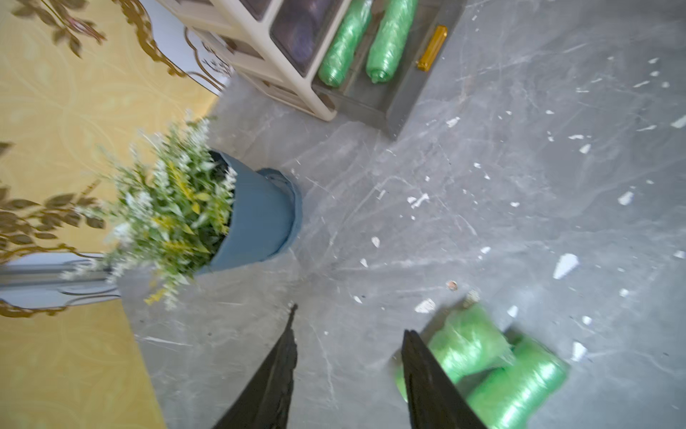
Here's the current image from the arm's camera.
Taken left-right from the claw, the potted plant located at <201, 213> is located 13 centimeters to the left.
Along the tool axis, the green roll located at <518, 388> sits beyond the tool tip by 5 centimeters.
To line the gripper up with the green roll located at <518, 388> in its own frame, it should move 14 centimeters to the right and 13 centimeters down.
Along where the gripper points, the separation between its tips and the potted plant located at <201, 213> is 12 centimeters.
